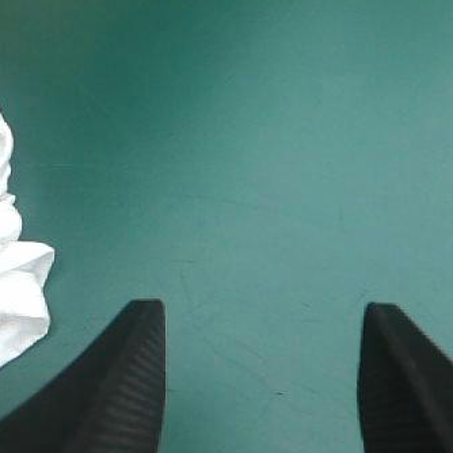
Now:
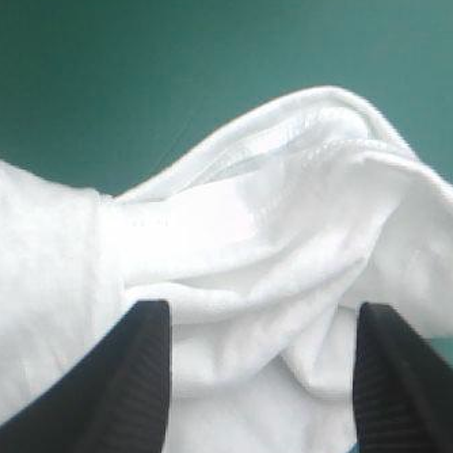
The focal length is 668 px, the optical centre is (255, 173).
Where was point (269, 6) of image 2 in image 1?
[443, 84]
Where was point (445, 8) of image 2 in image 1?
out of view
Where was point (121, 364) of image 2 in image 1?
on the gripper
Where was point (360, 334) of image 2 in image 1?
on the gripper
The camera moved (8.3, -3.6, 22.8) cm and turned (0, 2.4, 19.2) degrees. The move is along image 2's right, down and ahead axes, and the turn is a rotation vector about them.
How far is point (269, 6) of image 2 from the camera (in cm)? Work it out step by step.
Match in image 1: (443, 84)
Lens distortion: small
Corrected for the turn = (443, 84) rotated by (0, -2.4, -19.2) degrees = (375, 33)
Disparity in x = 375 - 269 = 106 px
Pixels from centre = 375 - 255 = 120 px
Depth = (focal length * move right - pixels from centre * move ahead) / disparity = (668 * 8.3 - 120 * 22.8) / 106 = (5544.4 - 2736) / 106 = 2808.4 / 106 = 26.5 cm
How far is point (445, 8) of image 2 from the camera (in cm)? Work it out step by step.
Match in image 1: out of view, so can't triangulate
Depth by eye ~ 27.7 cm
